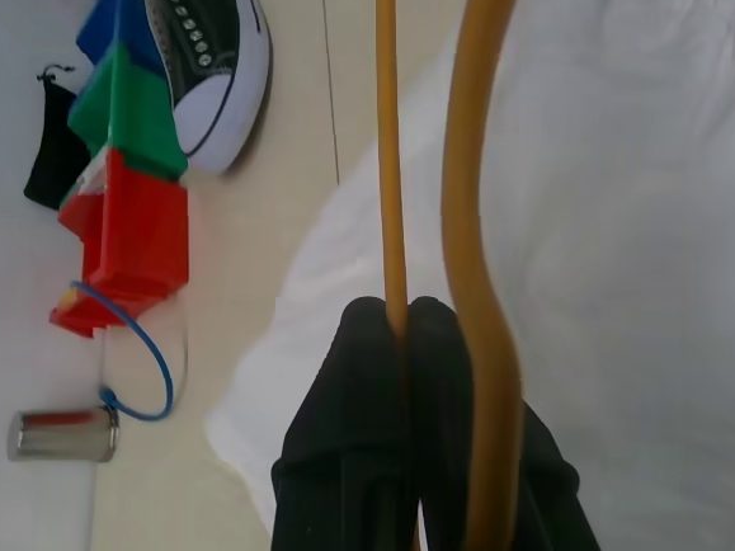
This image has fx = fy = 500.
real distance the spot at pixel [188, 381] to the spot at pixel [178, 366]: 2.4 centimetres.
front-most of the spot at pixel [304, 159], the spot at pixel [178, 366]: The spot at pixel [304, 159].
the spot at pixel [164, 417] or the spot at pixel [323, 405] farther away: The spot at pixel [164, 417].
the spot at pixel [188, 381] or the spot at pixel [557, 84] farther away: The spot at pixel [188, 381].
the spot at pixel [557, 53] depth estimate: 19.4 centimetres.
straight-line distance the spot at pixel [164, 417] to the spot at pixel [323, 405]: 38.3 centimetres.
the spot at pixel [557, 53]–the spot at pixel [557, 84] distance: 1.3 centimetres.
